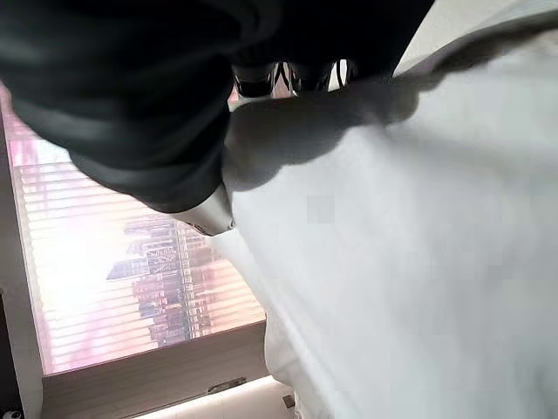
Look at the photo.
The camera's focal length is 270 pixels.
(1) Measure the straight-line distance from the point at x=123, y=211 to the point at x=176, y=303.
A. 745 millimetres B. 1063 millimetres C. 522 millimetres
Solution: C
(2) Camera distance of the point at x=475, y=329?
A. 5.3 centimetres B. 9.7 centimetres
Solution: B
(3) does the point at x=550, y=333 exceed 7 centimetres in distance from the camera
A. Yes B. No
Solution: A
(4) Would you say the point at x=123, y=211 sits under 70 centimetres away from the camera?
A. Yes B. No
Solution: B
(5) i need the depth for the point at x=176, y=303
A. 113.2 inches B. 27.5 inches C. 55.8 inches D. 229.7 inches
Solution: C
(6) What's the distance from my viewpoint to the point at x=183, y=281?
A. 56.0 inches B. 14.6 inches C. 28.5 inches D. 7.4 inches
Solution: A
